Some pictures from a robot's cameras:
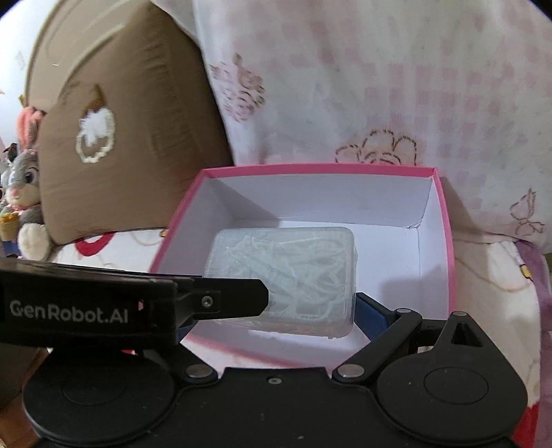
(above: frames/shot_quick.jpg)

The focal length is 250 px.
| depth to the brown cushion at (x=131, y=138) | 11.8 inches. |
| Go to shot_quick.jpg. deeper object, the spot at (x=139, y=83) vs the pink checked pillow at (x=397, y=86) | The spot at (x=139, y=83). |
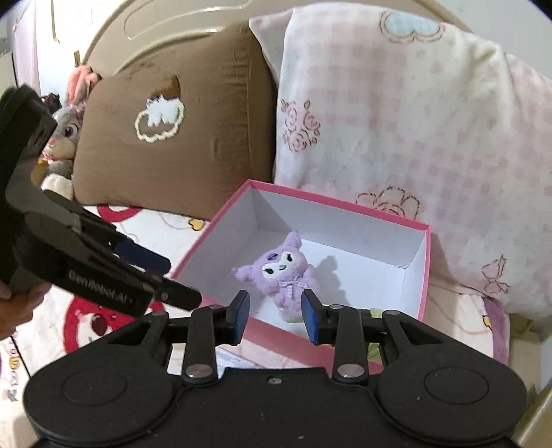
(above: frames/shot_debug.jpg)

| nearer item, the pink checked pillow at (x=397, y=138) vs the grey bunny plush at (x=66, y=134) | The pink checked pillow. |
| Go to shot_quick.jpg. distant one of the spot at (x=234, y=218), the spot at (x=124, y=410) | The spot at (x=234, y=218). |
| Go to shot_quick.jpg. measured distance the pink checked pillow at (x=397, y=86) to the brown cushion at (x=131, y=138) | 13.1 inches. |
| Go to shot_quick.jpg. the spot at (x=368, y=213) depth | 12.3 inches. |
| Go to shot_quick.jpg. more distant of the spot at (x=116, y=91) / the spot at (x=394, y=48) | The spot at (x=116, y=91). |
